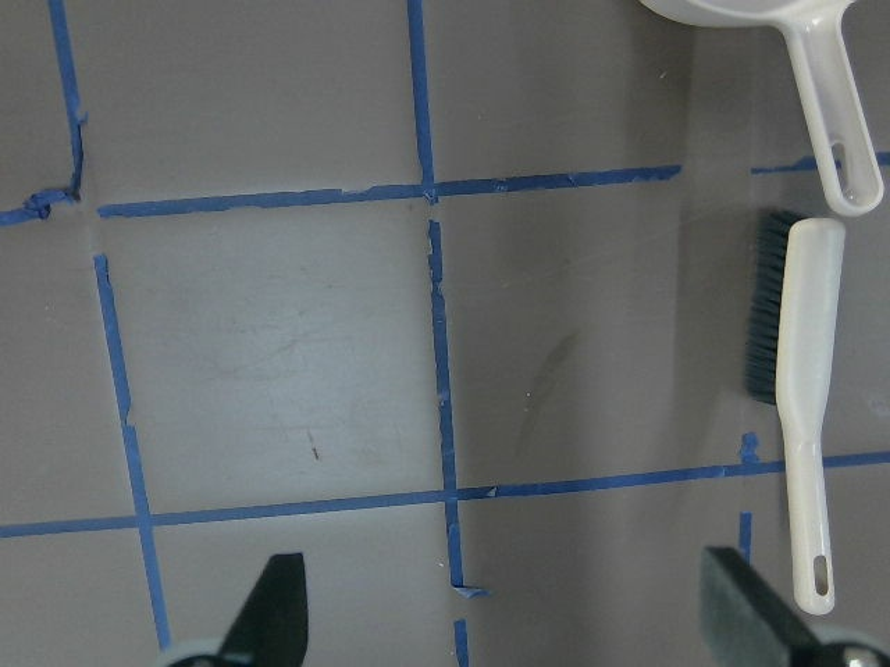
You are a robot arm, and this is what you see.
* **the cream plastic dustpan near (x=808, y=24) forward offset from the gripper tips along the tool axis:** 26.2 cm
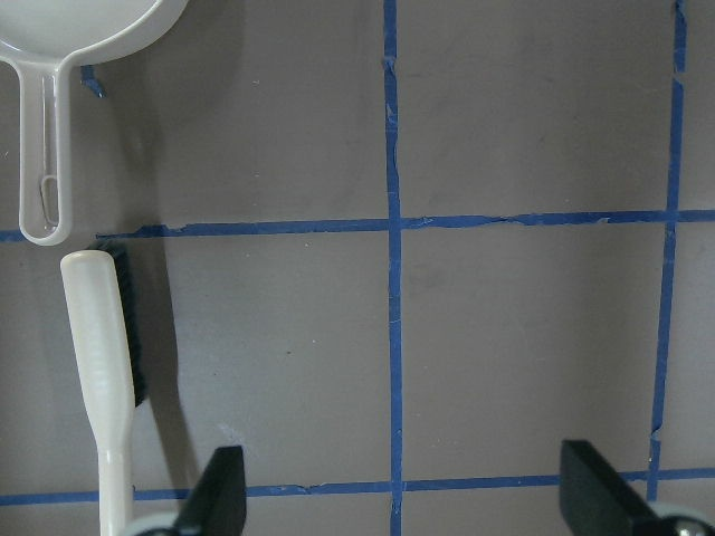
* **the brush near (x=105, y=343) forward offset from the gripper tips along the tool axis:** 22.7 cm
